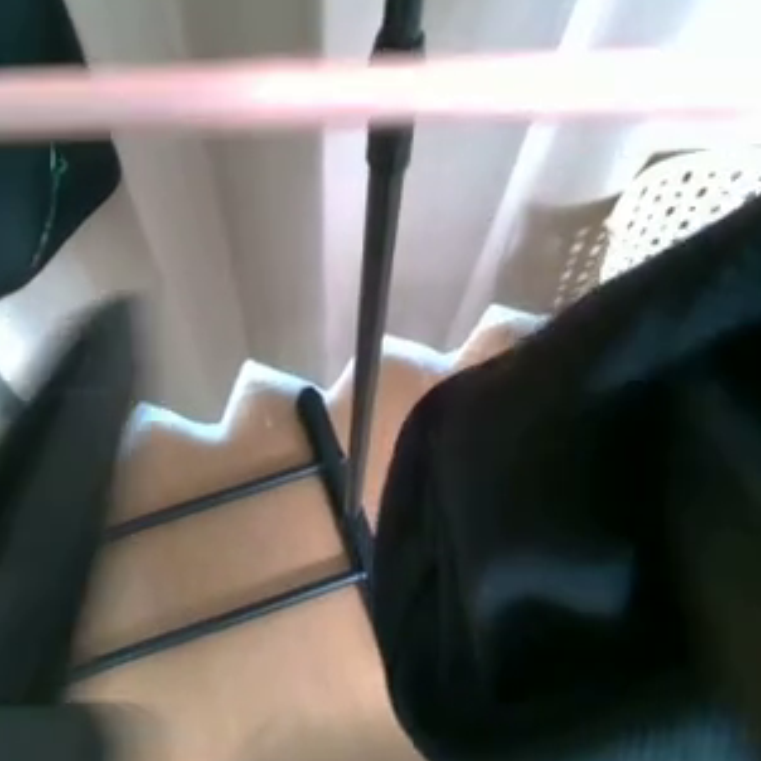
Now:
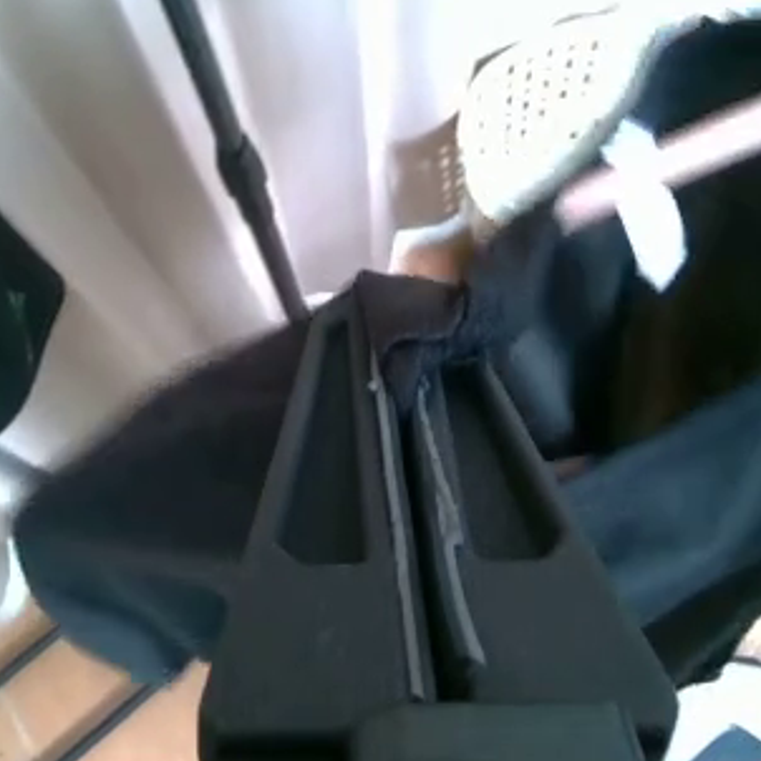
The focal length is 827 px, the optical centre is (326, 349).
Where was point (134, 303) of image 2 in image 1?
[190, 252]
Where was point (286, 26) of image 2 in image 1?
[485, 4]
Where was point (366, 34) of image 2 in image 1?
[568, 51]
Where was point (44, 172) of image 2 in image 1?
[153, 48]
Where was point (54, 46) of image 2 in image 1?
out of view
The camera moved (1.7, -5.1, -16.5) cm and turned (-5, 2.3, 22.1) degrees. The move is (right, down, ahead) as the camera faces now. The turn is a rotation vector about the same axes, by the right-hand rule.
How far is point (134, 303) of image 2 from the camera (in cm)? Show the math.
In image 1: (190, 252)
Lens distortion: small
With the camera's turn undone = (190, 252) rotated by (5, -2.3, -22.1) degrees = (114, 245)
Parallax in y = 245 − 303 = -58 px
Pixels from centre = 245 − 349 = -104 px
Depth = (focal length × move down − pixels from centre × move ahead) ÷ parallax = (827 × (-5.1) − (-104) × (-16.5)) ÷ (-58) = (-4217.7 − 1716) ÷ (-58) = -5933.7 ÷ (-58) = 102.3 cm
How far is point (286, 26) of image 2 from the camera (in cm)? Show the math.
In image 1: (485, 4)
Lens distortion: small
With the camera's turn undone = (485, 4) rotated by (5, -2.3, -22.1) degrees = (297, -111)
Parallax in y = -111 − 26 = -137 px
Pixels from centre = -111 − 349 = -460 px
Depth = (focal length × move down − pixels from centre × move ahead) ÷ parallax = (827 × (-5.1) − (-460) × (-16.5)) ÷ (-137) = (-4217.7 − 7590) ÷ (-137) = -11807.7 ÷ (-137) = 86.2 cm
